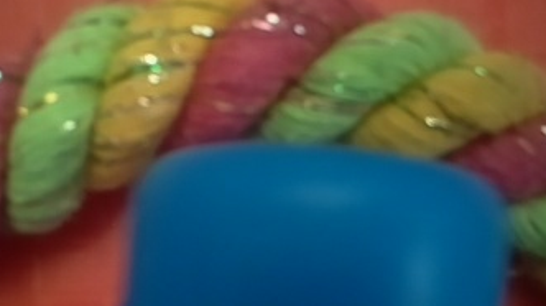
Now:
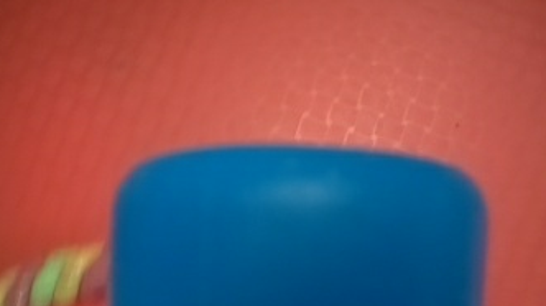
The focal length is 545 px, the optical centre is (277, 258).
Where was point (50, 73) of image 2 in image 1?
out of view
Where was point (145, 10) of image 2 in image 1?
out of view
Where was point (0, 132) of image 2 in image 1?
out of view
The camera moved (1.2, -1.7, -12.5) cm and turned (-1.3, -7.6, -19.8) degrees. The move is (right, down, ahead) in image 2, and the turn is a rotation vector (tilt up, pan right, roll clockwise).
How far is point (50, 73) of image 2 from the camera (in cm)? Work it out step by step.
In image 1: out of view, so can't triangulate
Depth by eye ≈ 19.5 cm
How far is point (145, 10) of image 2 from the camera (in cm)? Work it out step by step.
In image 1: out of view, so can't triangulate
Depth by eye ≈ 19.2 cm
